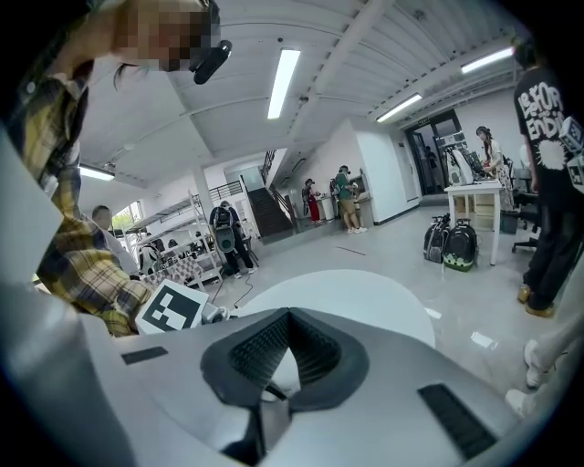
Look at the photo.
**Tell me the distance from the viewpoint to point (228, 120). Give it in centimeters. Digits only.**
189.0

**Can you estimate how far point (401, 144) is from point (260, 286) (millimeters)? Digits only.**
5315

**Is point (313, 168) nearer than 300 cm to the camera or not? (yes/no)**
no

